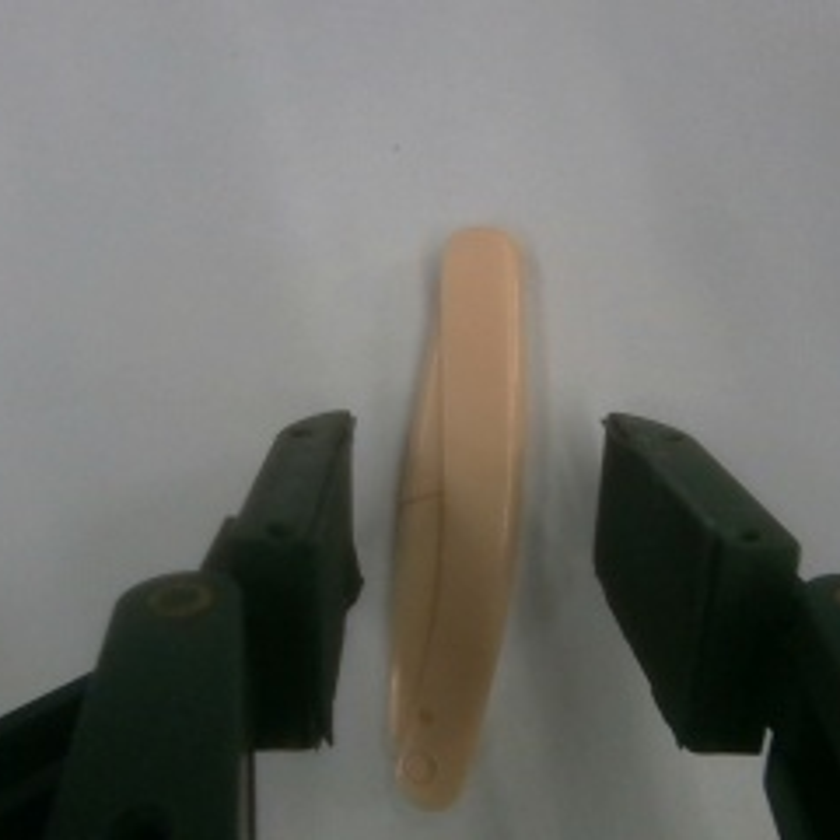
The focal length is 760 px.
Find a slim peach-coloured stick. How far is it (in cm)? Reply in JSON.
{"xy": [463, 509], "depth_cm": 10.5}
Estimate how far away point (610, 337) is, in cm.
11.5
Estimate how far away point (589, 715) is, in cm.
11.1
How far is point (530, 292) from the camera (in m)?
0.116
